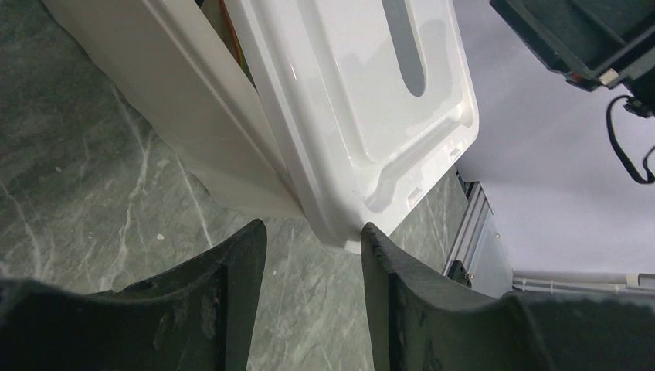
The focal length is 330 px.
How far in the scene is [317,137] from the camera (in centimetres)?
13.7

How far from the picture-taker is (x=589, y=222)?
0.606m

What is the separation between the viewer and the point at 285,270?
1.039 ft

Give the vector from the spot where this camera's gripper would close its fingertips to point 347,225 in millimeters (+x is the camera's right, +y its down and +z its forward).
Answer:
(15, 0, 3)

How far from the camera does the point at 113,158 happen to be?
0.736 ft

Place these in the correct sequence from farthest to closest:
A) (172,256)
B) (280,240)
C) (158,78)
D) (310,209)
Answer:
(280,240), (172,256), (158,78), (310,209)

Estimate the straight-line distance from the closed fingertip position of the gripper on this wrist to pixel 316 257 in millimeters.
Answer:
204

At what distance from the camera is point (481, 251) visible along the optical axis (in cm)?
64.7

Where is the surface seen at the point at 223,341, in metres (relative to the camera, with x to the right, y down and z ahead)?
(-0.028, 0.042, 0.091)

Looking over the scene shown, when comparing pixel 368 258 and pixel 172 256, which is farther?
pixel 172 256

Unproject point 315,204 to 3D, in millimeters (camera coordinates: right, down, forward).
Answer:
(-5, 7, 148)

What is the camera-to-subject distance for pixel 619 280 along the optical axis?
65.5cm

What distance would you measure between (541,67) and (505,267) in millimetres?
444

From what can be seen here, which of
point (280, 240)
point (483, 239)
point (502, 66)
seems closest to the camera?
point (280, 240)

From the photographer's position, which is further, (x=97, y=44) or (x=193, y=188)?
(x=193, y=188)

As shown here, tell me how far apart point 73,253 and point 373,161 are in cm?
19.2

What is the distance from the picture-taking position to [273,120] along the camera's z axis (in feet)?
0.441

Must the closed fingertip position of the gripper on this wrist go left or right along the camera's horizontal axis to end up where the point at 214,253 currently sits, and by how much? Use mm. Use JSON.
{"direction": "left", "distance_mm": 28}

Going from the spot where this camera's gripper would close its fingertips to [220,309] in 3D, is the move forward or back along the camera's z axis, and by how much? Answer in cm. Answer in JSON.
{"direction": "back", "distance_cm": 6.1}

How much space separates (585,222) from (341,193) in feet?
2.183

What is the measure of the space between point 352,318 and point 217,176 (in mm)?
235

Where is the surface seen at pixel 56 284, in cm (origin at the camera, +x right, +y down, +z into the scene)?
(-16.1, 5.8, 19.7)

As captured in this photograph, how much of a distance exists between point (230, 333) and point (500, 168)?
64.6 centimetres

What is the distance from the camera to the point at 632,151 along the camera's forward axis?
1.624ft

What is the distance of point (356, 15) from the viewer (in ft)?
0.521

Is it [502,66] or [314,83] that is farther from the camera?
[502,66]
